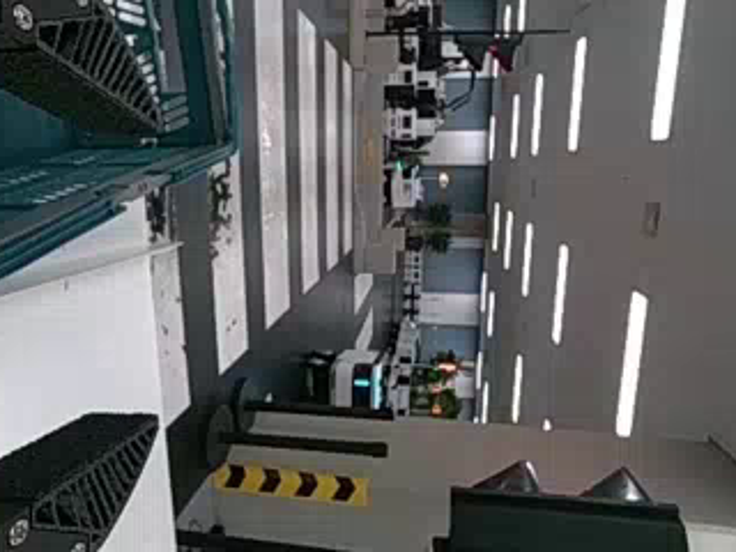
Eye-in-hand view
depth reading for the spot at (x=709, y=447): 2.8 m.
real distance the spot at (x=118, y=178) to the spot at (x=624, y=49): 5.2 m.
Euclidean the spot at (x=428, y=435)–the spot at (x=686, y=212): 2.2 m.
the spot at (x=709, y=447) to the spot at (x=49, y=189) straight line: 3.4 m.
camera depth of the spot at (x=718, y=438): 2.8 m.
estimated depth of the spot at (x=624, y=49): 4.5 m.
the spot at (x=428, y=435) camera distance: 3.0 m.
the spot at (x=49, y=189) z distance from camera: 0.3 m.
